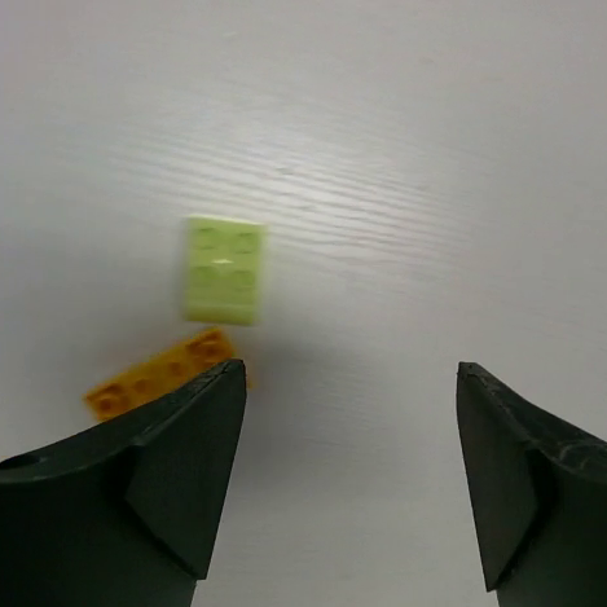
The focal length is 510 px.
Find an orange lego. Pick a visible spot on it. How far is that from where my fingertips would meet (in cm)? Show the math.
Where the fingertips would meet: at (348, 373), depth ≈ 14.9 cm
Orange lego: at (153, 378), depth ≈ 21.5 cm
Ahead = object depth - fingertip depth = 21.5 - 14.9 = 6.6 cm
Right of the fingertips ≈ -8.5 cm
Down from the fingertips ≈ 1.0 cm
Distance = √(ahead² + right² + down²) = √(6.6² + (-8.5)² + 1.0²) = 10.8 cm
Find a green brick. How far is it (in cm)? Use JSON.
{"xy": [223, 246], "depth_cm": 21.3}
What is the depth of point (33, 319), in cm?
21.7
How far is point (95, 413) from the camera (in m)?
0.21
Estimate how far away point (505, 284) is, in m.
0.27
